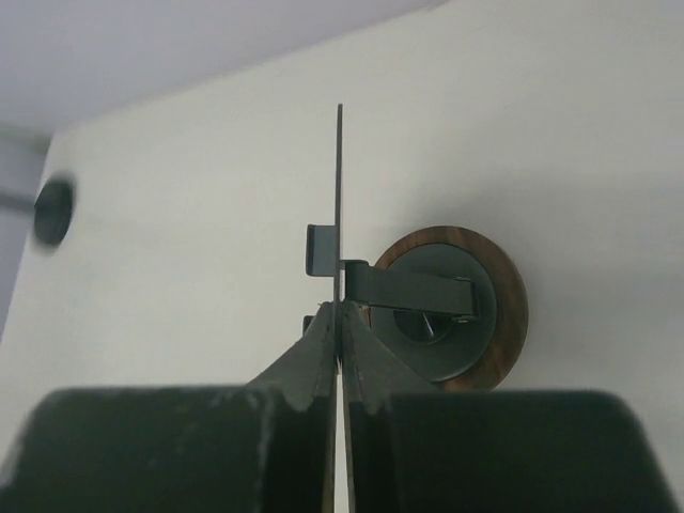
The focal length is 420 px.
Operator: What is the distance between the camera and pixel column 457, row 89? No need to be exact.
Robot: 26 centimeters
Operator: Could you check which is nearer to the camera, pixel column 326, row 161 or pixel column 93, row 155?
Robot: pixel column 326, row 161
Operator: Which is nearer to the camera, would you say: pixel column 390, row 99 or pixel column 59, row 64?
Robot: pixel column 390, row 99
Operator: Need the closer of pixel column 123, row 83 and pixel column 269, row 436 to the camera.
Robot: pixel column 269, row 436
Operator: What's the 3D distance pixel column 457, row 89 to pixel column 123, row 83? No need to be exact.
Robot: 38 centimeters
